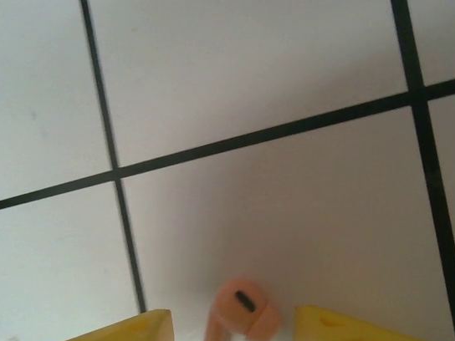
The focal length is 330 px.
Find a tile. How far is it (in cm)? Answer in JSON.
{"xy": [201, 71], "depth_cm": 10.8}
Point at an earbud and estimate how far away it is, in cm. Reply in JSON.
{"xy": [242, 309], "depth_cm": 10.4}
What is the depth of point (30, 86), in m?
0.14
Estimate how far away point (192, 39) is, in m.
0.11
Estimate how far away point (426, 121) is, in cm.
8.7
